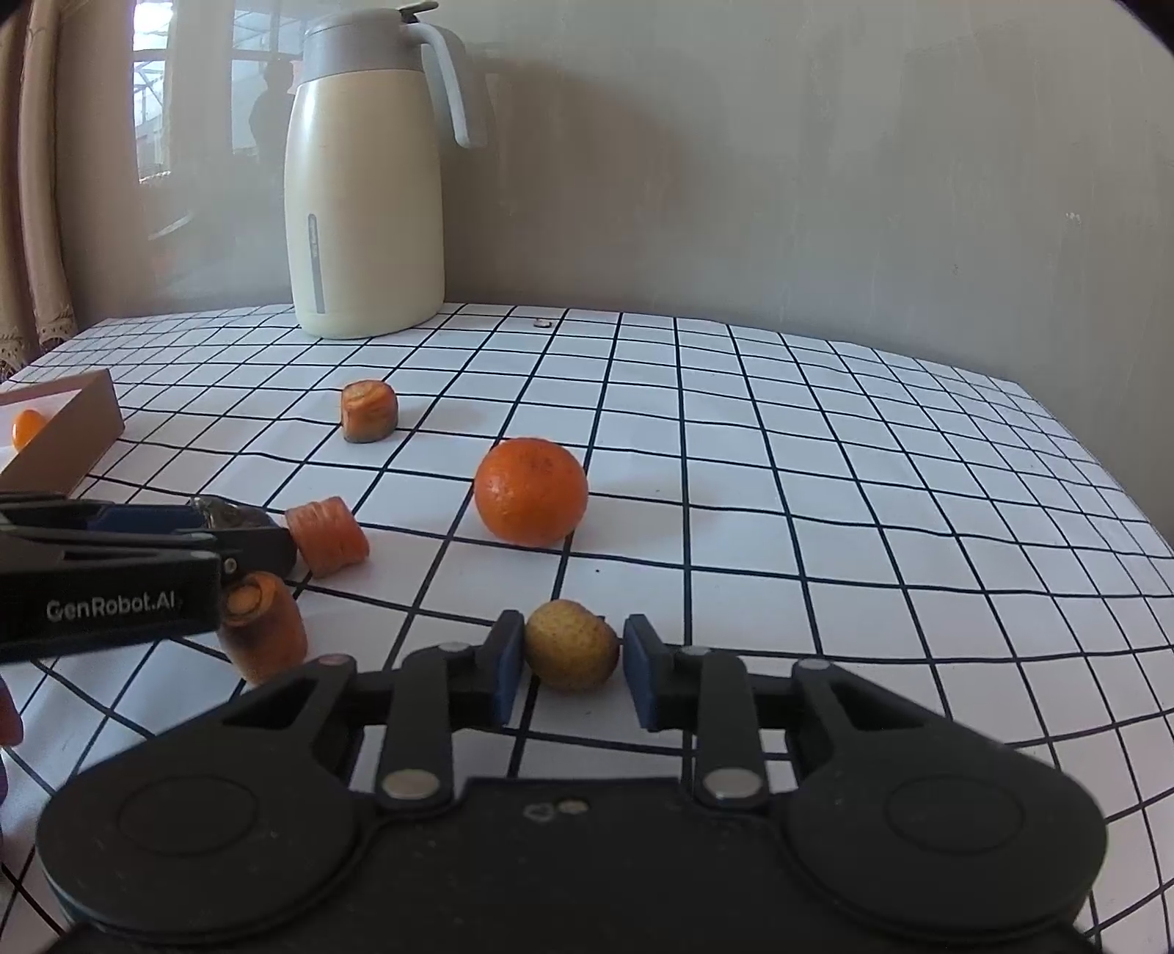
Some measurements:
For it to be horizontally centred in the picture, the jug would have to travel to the right.
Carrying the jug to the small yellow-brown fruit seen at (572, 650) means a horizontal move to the right in the frame.
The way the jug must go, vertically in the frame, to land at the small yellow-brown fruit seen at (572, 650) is down.
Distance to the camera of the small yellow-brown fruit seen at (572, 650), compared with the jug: closer.
